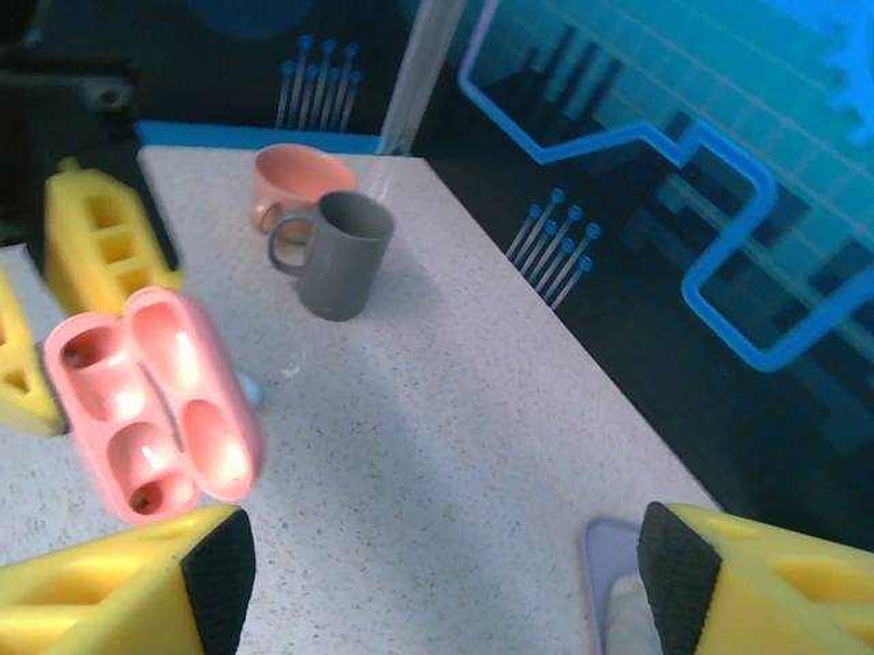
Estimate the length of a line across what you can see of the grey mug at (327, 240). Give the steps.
Real size ~ 12.7 cm
Endpoints: (303, 304), (347, 191)
Size in pixels = sqrt((347 - 303)**2 + (304 - 191)**2) = 121 px
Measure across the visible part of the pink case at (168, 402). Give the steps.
Real size ~ 4.2 cm
Endpoints: (76, 440), (235, 375)
Size in pixels = sqrt((235 - 76)**2 + (440 - 375)**2) = 172 px
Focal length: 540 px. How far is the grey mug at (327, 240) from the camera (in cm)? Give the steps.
Distance = focal length * real size / size in pixels = 540 * 12.7 / 121 = 56.7 cm
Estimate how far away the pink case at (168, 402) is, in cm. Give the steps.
Distance = focal length * real size / size in pixels = 540 * 4.2 / 172 = 13.2 cm
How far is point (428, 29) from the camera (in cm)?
81.8
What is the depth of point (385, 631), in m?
0.38
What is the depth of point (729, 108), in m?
0.54
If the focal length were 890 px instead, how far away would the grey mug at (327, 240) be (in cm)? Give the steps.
Distance = focal length * real size / size in pixels = 890 * 12.7 / 121 = 93.4 cm
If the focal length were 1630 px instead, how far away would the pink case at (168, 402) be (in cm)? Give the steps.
Distance = focal length * real size / size in pixels = 1630 * 4.2 / 172 = 39.8 cm
